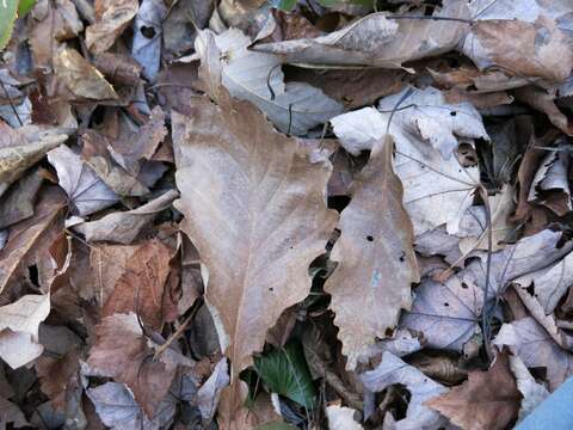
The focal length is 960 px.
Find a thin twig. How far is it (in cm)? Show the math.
Position in the image: (487, 271)
Edges: (485, 188), (487, 355)
Apparent span = sqrt((487 - 485)**2 + (355 - 188)**2) = 167 px
Physical span ~ 8.7 cm
Depth = focal length * physical span / apparent span = 960 * 8.7 / 167 = 50.0 cm
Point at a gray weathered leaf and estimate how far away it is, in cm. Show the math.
Position in the image: (373, 258)
Edges: (351, 368), (387, 136)
Apparent span = sqrt((387 - 351)**2 + (368 - 136)**2) = 235 px
Physical span ~ 12.1 cm
Depth = focal length * physical span / apparent span = 960 * 12.1 / 235 = 49.4 cm
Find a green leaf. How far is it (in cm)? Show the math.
Position in the image: (287, 374)
Edges: (267, 354), (313, 404)
Apparent span = sqrt((313 - 267)**2 + (404 - 354)**2) = 68 px
Physical span ~ 3.6 cm
Depth = focal length * physical span / apparent span = 960 * 3.6 / 68 = 50.8 cm
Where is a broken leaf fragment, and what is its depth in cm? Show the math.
Position in the image: (250, 220)
Edges: (233, 100), (240, 406)
Apparent span = sqrt((240 - 233)**2 + (406 - 100)**2) = 306 px
Physical span ~ 16.0 cm
Depth = focal length * physical span / apparent span = 960 * 16.0 / 306 = 50.2 cm
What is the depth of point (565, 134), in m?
0.520
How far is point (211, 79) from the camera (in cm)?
53.5
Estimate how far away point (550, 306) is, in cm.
50.1
